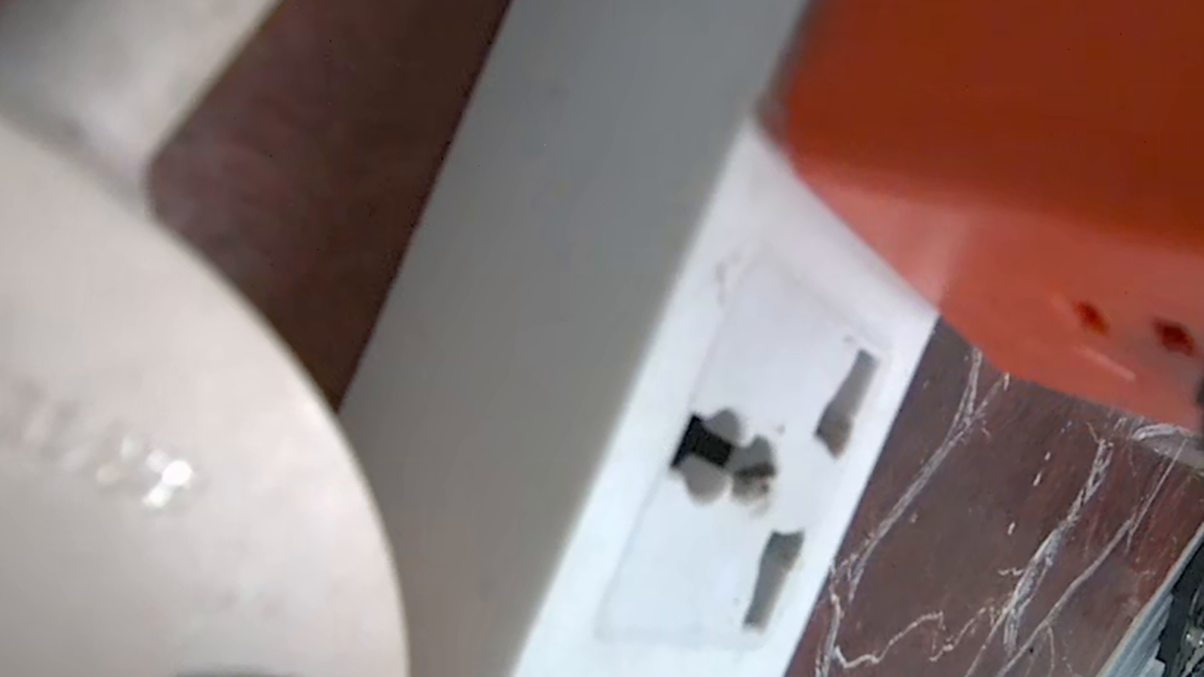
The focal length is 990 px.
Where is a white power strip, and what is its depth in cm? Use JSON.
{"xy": [639, 359], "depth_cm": 7.6}
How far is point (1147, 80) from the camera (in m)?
0.057
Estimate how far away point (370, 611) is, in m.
0.065
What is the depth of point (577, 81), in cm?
8.4
